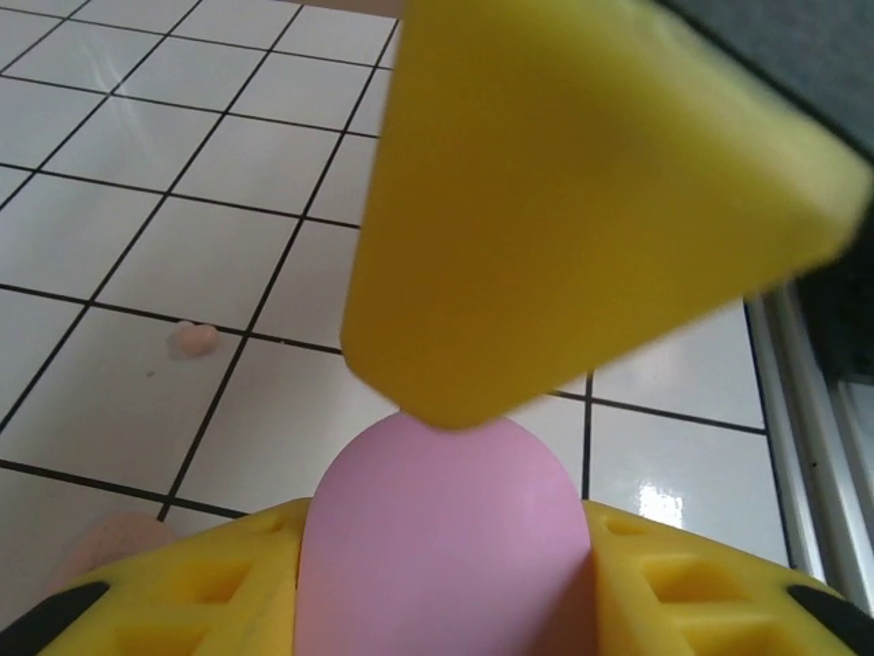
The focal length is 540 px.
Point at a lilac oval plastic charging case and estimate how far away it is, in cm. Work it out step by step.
Location: (447, 545)
Opposite edges: (305, 535), (587, 535)
Size in pixels = 587 - 305 = 282 px
Real size ~ 3.8 cm
Depth = focal length * real size / size in pixels = 540 * 3.8 / 282 = 7.3 cm
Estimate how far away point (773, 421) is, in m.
0.299
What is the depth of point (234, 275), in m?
0.341
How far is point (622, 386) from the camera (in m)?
0.309
